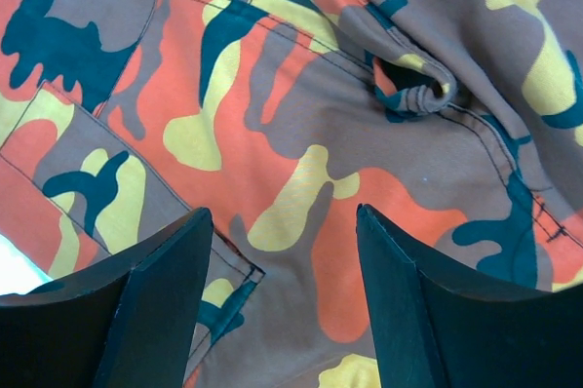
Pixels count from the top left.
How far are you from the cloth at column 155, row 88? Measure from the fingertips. 6.2 in.
